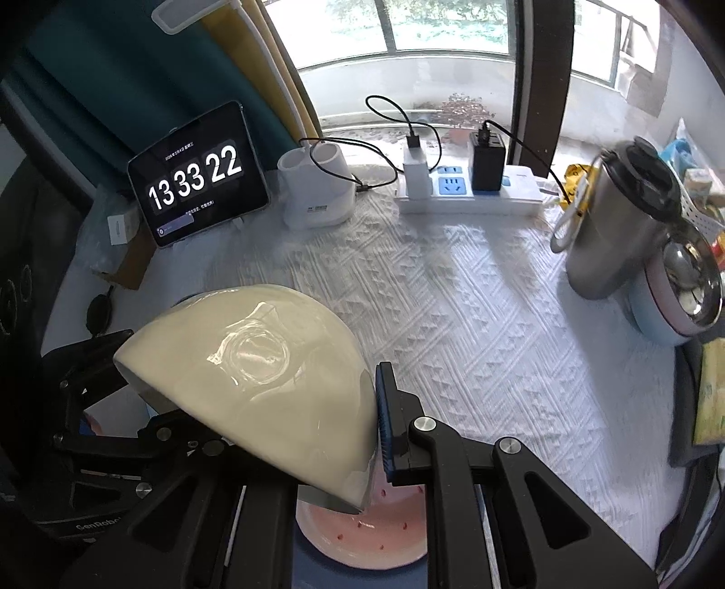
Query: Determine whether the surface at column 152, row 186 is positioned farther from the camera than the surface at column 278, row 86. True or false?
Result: True.
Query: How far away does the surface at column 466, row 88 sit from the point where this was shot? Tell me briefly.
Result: About 108.6 cm.
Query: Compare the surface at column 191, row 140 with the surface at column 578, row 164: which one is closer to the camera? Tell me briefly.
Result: It looks like the surface at column 578, row 164 is nearer.
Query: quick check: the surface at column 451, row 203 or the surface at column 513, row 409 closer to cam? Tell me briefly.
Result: Should be the surface at column 513, row 409.
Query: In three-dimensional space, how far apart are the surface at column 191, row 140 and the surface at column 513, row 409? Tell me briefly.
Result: Approximately 53.2 cm.
